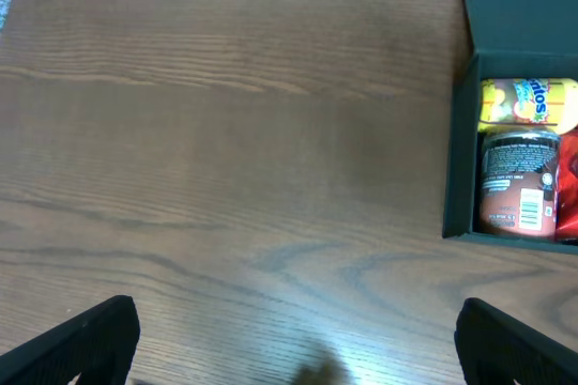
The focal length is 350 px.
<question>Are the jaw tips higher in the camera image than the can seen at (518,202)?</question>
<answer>No.</answer>
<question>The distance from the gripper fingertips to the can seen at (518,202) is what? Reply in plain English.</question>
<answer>Measured from the fingertips, the can seen at (518,202) is 30.6 centimeters away.</answer>
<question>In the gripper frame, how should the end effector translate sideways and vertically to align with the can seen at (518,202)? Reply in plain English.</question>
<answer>To line the gripper up with the can seen at (518,202) in its own frame, it should move 20.8 centimeters to the right and 7.6 centimeters down.</answer>
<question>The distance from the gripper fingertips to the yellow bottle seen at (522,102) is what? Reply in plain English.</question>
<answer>Measured from the fingertips, the yellow bottle seen at (522,102) is 36.4 centimeters away.</answer>
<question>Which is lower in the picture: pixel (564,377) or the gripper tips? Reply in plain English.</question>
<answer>In the picture, pixel (564,377) appears lower than the gripper tips.</answer>
